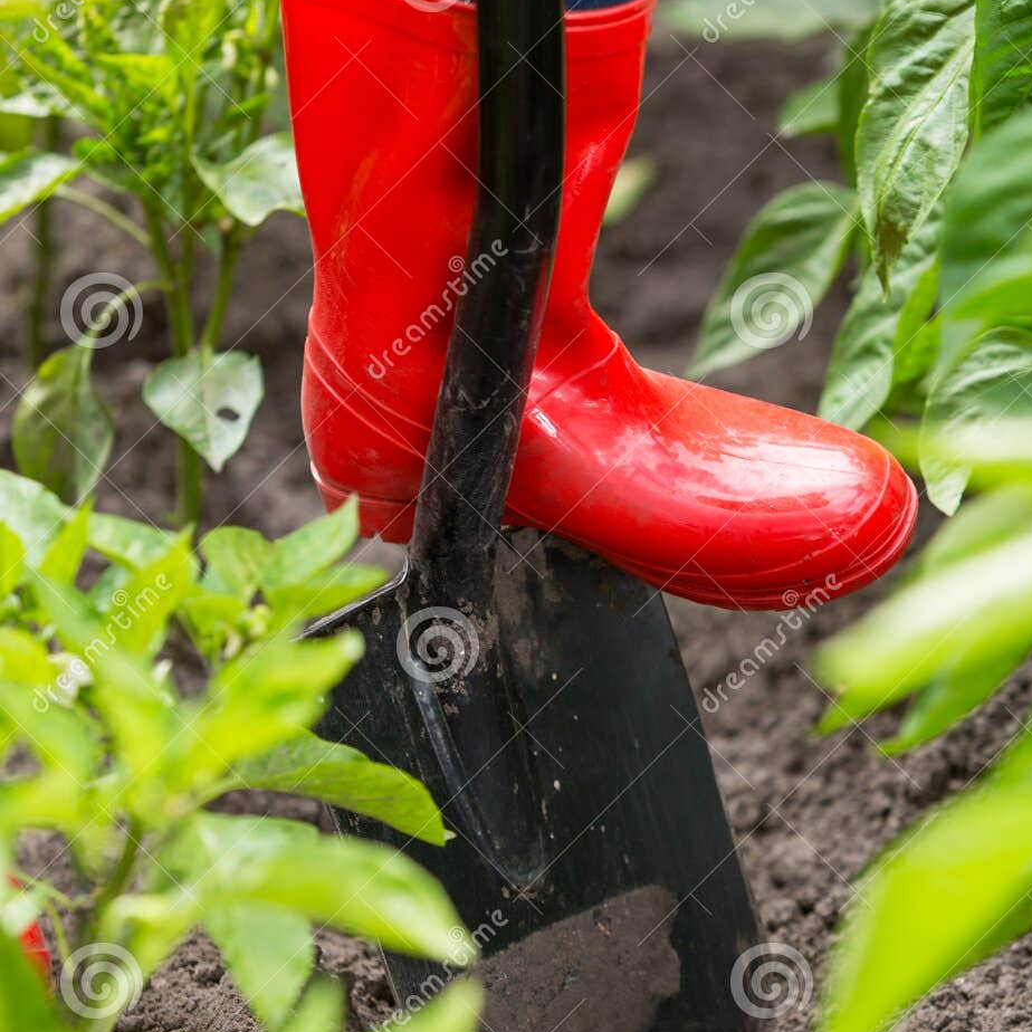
the boot toe aperture needed ... 0.09 m
the boot toe maximum length ... 0.18 m
the boot sole end-to-end length ... 0.26 m
